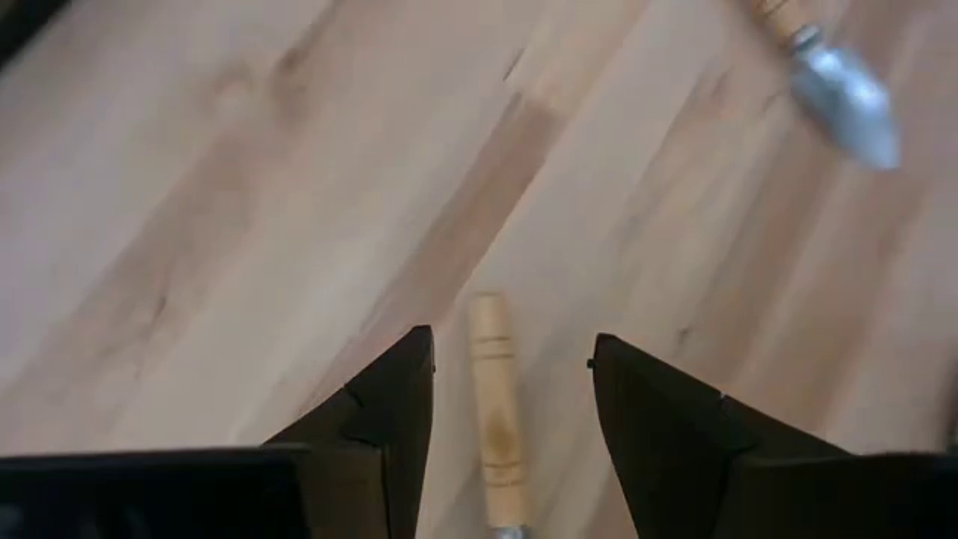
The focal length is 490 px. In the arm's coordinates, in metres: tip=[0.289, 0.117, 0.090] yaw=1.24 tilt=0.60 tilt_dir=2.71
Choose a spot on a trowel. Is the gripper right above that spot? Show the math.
Trowel: pixel (497, 412)
Spot straight below the gripper: (492, 375)
Offset right in the image ≈ 0.002 m
Offset up in the image ≈ -0.015 m
Image right, in the arm's axes = (cos(yaw), sin(yaw)) = (cos(1.24), sin(1.24)) = (0.325, 0.946)
Image up, in the arm's axes = (-sin(yaw), cos(yaw)) = (-0.946, 0.325)
Move = offset right × image right + offset up × image up = 0.002 × (0.325, 0.946) + (-0.015) × (-0.946, 0.325) = (0.015, -0.003) m
Goal = tip + move = (0.289, 0.117) + (0.015, -0.003) = (0.304, 0.114) m
Distance to move = √(0.015² + (-0.003)²) = 0.015 m
Lined up (within 0.02 m)? 0.015 < 0.02, so yes
